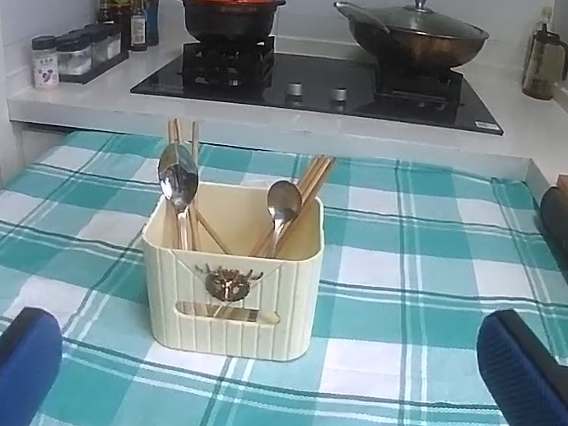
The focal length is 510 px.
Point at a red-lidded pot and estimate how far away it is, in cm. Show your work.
Position in the image: (236, 12)
Opposite edges: (185, 7), (275, 11)
Size in pixels = √((275 − 185)² + (11 − 7)²) = 90 px
Actual size ≈ 19.6 cm
Depth = focal length × actual size / size in pixels = 510 × 19.6 / 90 = 111.1 cm
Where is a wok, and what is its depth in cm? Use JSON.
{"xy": [415, 38], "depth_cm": 92.3}
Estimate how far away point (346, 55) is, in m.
1.324
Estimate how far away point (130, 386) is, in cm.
41.4
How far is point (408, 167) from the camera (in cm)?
84.1
